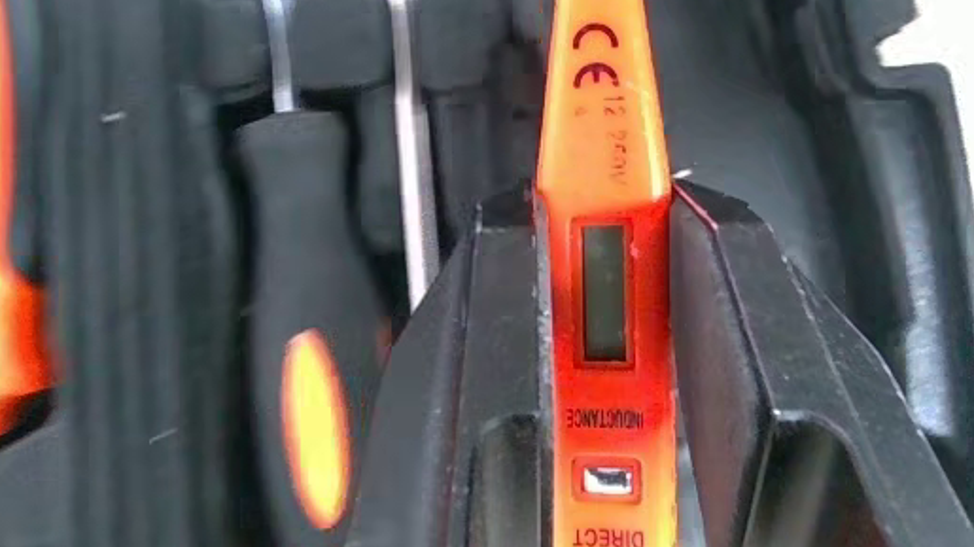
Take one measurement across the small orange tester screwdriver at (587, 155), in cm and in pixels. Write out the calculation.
Physical size ≈ 1.5 cm
Edges: (539, 156), (664, 154)
Size in the image = √((664 - 539)² + (156 - 154)²) = 125 px
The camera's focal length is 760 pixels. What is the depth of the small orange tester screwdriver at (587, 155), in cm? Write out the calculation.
Depth = focal length · physical size / size in the image = 760 · 1.5 / 125 = 9.1 cm
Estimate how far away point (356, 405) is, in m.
0.124
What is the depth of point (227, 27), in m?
0.138
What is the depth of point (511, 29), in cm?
14.1
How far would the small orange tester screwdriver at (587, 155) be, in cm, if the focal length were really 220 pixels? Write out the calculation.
Depth = focal length · physical size / size in the image = 220 · 1.5 / 125 = 2.6 cm
